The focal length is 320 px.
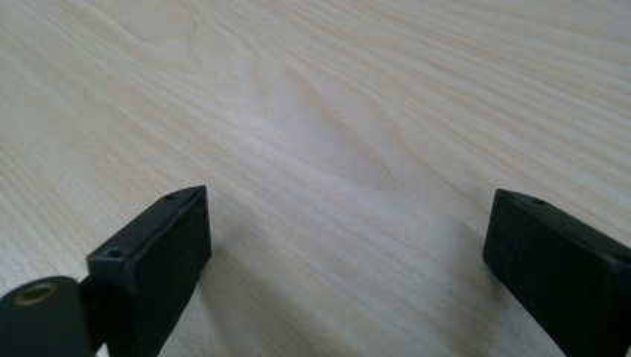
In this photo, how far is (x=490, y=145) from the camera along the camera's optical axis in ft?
0.395

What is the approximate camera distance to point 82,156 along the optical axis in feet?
0.389

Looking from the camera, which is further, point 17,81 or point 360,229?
point 17,81

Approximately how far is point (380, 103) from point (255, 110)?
0.164 ft

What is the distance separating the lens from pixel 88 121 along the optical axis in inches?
4.97

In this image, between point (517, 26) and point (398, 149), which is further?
point (517, 26)

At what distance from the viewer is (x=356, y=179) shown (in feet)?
0.374

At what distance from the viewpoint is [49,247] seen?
4.05 inches

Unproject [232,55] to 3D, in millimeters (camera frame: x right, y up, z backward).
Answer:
(-36, 54, -142)

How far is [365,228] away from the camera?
0.346 ft

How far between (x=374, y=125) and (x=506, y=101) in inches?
2.21

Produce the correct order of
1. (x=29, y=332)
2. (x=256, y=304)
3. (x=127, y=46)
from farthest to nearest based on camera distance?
(x=127, y=46) > (x=256, y=304) > (x=29, y=332)

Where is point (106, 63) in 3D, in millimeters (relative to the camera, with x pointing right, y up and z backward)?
(-92, 51, -141)

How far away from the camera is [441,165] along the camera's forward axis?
0.382ft

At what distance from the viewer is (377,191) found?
0.112m

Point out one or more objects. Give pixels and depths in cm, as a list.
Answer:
- table [313,112]: 12.8 cm

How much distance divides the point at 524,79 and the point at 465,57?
0.026 metres

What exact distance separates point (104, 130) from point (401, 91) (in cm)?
11.8
